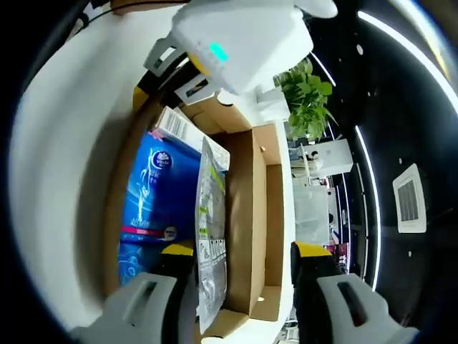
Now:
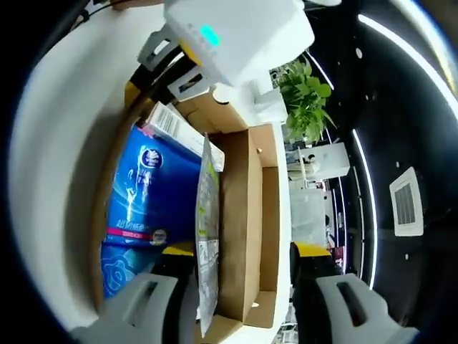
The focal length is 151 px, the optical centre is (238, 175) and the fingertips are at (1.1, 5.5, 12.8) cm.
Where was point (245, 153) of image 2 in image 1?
[250, 152]
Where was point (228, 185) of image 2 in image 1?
[235, 183]
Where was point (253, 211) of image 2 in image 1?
[258, 209]
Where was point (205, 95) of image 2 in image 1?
[210, 99]
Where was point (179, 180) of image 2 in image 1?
[188, 179]
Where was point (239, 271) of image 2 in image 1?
[245, 267]
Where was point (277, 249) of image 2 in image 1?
[281, 246]
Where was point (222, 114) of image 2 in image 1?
[226, 115]
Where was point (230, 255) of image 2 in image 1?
[237, 251]
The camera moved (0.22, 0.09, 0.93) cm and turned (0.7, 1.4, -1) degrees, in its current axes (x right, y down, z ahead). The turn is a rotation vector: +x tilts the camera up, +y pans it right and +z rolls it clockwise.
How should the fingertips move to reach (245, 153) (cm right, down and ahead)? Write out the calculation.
Match in image 1: (250, 152)
Lens distortion: small
Without the rotation = (250, 152) rotated by (-0.7, -1.4, 1) degrees = (247, 154)
Disparity in x = 247 − 245 = 2 px, too small to triangulate
Depth ≈ 23.0 cm
Right of the camera = (x − centre x) × depth ÷ focal length = (245 − 238) × 23.0 ÷ 151 = 1.1 cm
Down from the camera = (y − centre y) × depth ÷ focal length = (153 − 175) × 23.0 ÷ 151 = -3.4 cm
From the fingertips = (right, down, depth) − fingertips = (1.1, -3.4, 23.0) − (1.1, 5.5, 12.8) = (0.0, -8.9, 10.2) cm
If I closed now, would that point be between the fingertips? no
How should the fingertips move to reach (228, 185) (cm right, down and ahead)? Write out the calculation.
Match in image 1: (235, 183)
Lens distortion: small
Without the rotation = (235, 183) rotated by (-0.7, -1.4, 1) degrees = (231, 185)
Disparity in x = 231 − 228 = 3 px, too small to triangulate
Depth ≈ 21.8 cm
Right of the camera = (x − centre x) × depth ÷ focal length = (228 − 238) × 21.8 ÷ 151 = -1.4 cm
Down from the camera = (y − centre y) × depth ÷ focal length = (185 − 175) × 21.8 ÷ 151 = 1.4 cm
From the fingertips = (right, down, depth) − fingertips = (-1.4, 1.4, 21.8) − (1.1, 5.5, 12.8) = (-2.5, -4.1, 9.0) cm
If I closed now, would that point be between the fingertips? no
